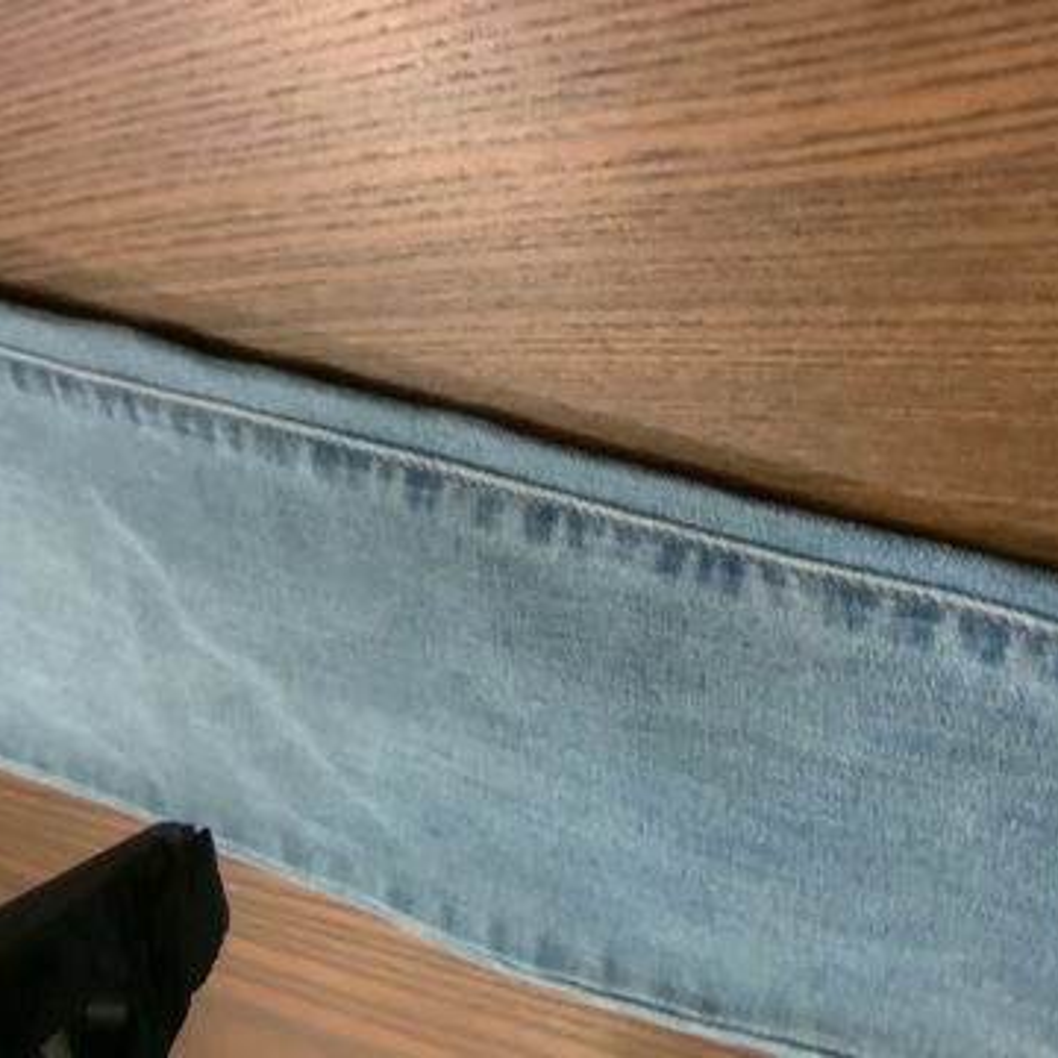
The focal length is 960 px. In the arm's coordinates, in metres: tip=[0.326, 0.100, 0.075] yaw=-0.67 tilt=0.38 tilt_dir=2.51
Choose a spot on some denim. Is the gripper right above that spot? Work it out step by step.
Denim: at (703, 745)
Where the gripper would land: (833, 528)
Offset right in the image ≈ -0.024 m
Offset up in the image ≈ -0.056 m
Image right, in the arm's axes = (cos(yaw), sin(yaw)) = (cos(-0.67), sin(-0.67)) = (0.784, -0.621)
Image up, in the arm's axes = (-sin(yaw), cos(yaw)) = (0.621, 0.784)
Move = offset right × image right + offset up × image up = -0.024 × (0.784, -0.621) + (-0.056) × (0.621, 0.784) = (-0.054, -0.029) m
Target = tip + move = (0.326, 0.100) + (-0.054, -0.029) = (0.272, 0.071) m
Distance to move = √((-0.054)² + (-0.029)²) = 0.061 m
Lined up (within 0.02 m)? 0.061 ≥ 0.02, so no
